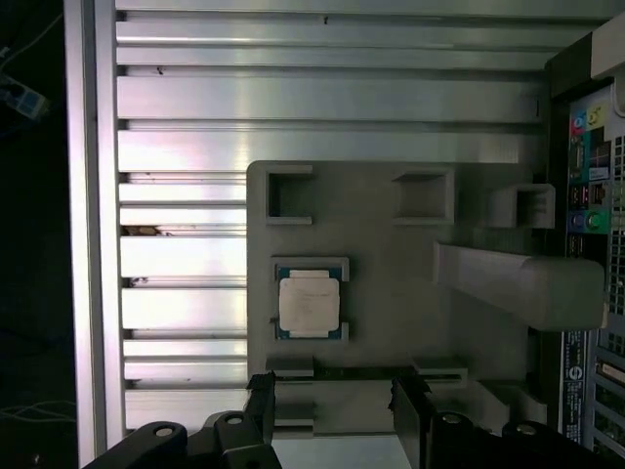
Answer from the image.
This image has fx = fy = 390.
Prompt: Please report the distance between the lens and pixel (x=526, y=414).
Response: Around 10.8 in.

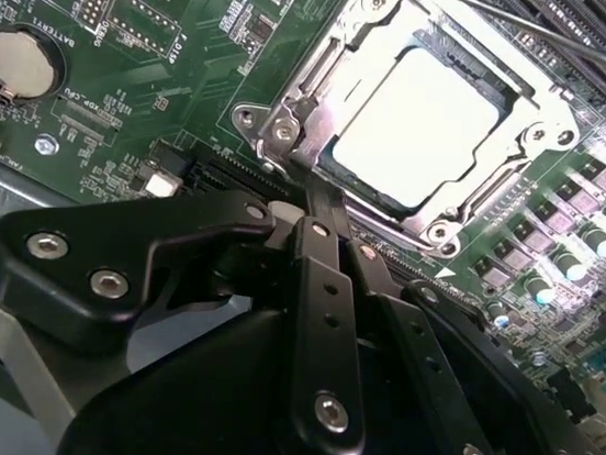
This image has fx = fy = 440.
Prompt: Please report the distance between the lens and pixel (x=21, y=261).
Response: Around 2.5 in.

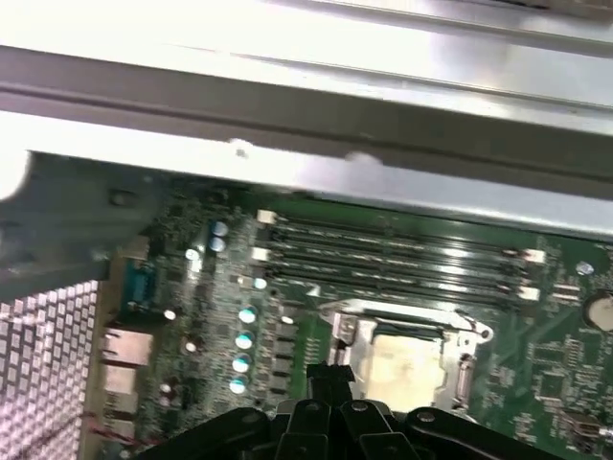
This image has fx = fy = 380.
Prompt: Please report the distance between the lens and pixel (x=47, y=317).
Response: Around 6.0 in.

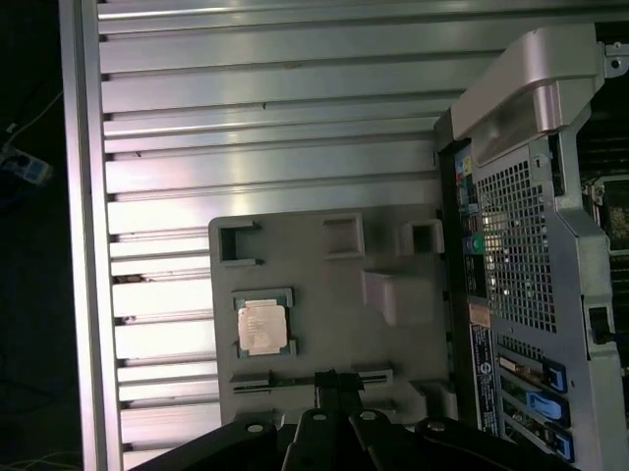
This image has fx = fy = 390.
Prompt: Please report the distance between the lens and pixel (x=123, y=444).
Response: Around 14.4 in.

